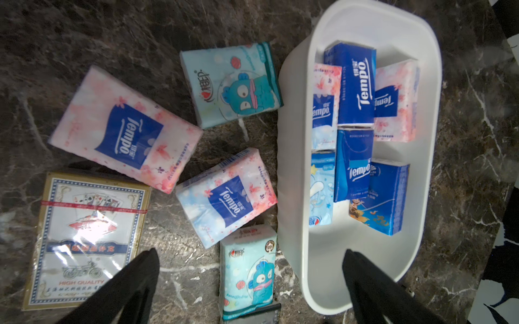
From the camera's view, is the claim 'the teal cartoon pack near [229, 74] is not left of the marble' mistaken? No.
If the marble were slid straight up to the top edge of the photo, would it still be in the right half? No.
